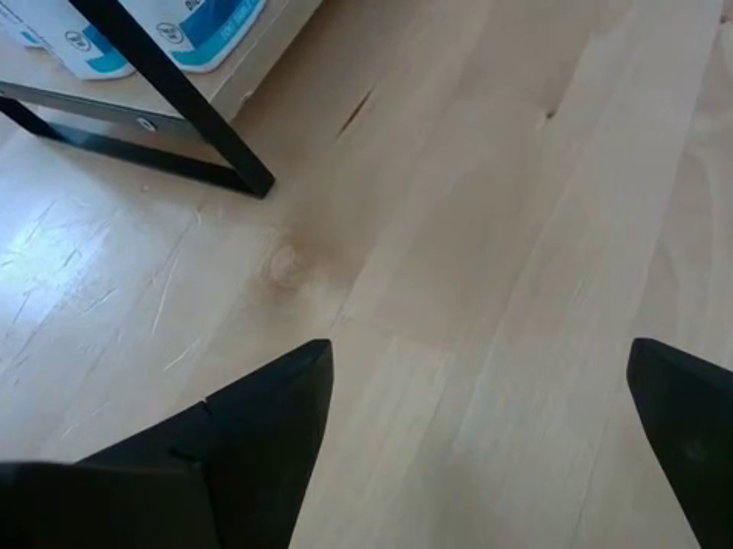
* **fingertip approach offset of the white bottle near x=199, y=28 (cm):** 10.5
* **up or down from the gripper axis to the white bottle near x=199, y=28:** up
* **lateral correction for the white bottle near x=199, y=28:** left
